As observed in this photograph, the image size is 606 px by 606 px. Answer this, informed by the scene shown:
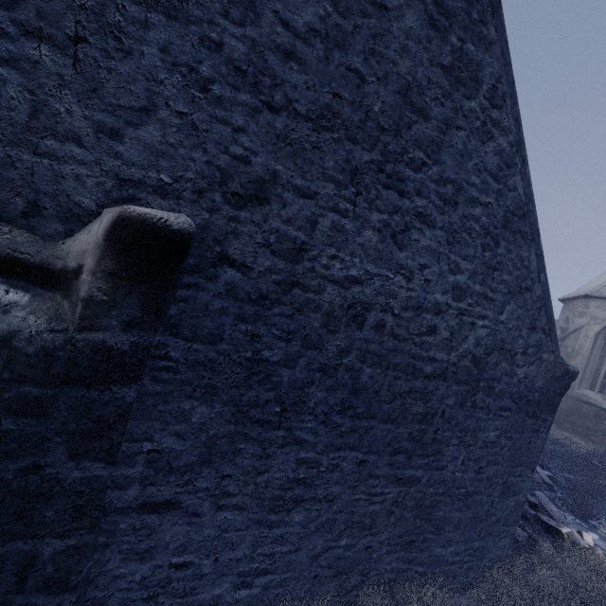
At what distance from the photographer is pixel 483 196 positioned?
3.01 metres

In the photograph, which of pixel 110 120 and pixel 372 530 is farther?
pixel 372 530

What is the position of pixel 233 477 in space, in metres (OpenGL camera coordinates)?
(-0.56, -1.40, -2.44)

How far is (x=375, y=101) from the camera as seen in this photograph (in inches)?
93.1

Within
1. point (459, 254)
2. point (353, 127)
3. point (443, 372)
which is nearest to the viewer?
point (353, 127)

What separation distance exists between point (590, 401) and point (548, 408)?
50.4ft

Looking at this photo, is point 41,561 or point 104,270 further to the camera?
point 41,561

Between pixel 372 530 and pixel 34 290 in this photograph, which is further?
pixel 372 530

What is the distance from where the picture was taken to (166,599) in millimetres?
2379

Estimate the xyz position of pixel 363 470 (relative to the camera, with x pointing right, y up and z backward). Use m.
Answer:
(0.59, -1.65, -2.99)

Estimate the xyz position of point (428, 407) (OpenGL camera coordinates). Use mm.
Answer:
(1334, -1113, -3223)

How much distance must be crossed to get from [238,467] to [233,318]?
123 centimetres

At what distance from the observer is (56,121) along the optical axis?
64.2 inches

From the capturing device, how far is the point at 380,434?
3.01 m

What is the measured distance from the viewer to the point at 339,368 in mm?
2674

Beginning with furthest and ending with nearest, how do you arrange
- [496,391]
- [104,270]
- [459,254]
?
1. [496,391]
2. [459,254]
3. [104,270]

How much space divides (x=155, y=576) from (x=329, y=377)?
200cm

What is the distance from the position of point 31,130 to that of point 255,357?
6.09ft

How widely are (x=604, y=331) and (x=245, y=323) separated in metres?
20.3

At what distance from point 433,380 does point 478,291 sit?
106 cm

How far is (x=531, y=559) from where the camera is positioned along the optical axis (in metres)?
4.80

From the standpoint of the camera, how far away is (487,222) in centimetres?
309

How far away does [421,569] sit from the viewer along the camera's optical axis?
357 centimetres
